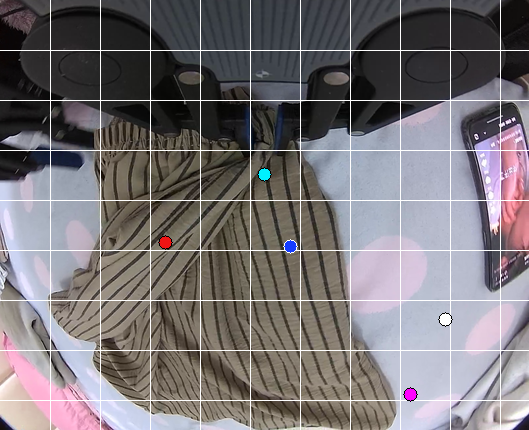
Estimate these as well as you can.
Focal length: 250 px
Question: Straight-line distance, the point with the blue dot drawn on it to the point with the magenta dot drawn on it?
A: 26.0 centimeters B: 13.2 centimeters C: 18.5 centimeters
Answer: A

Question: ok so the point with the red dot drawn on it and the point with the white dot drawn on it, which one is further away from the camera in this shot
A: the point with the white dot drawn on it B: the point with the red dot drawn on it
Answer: A

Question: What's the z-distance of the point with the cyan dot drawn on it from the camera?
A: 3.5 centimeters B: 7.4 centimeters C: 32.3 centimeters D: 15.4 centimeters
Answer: D

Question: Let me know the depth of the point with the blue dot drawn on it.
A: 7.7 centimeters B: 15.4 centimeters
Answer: B

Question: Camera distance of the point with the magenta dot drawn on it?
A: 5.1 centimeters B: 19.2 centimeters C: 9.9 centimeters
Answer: B

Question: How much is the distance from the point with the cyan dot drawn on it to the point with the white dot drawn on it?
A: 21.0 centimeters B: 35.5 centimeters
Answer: A

